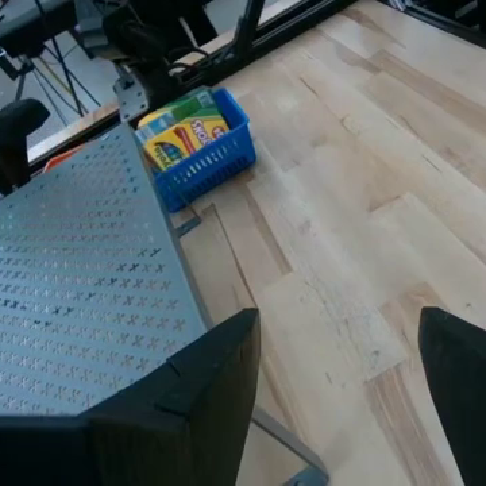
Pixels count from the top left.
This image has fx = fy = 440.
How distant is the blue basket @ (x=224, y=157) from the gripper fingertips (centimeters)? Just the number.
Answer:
41.8
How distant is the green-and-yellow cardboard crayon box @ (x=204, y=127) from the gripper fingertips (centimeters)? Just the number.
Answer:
44.6
